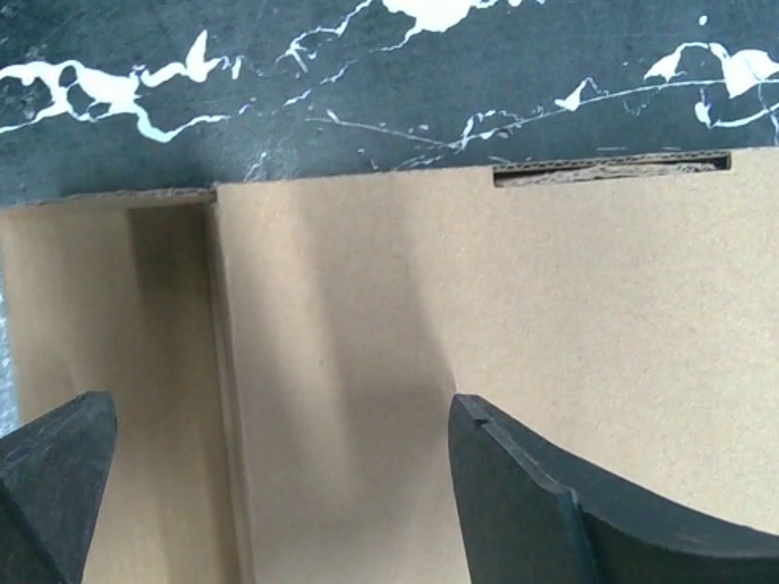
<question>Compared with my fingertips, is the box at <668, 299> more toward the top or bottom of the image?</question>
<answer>top</answer>
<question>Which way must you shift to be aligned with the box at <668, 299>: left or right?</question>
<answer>right</answer>
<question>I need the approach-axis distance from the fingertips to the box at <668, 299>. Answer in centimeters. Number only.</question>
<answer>2.5</answer>
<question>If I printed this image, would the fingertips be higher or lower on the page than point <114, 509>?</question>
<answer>higher</answer>
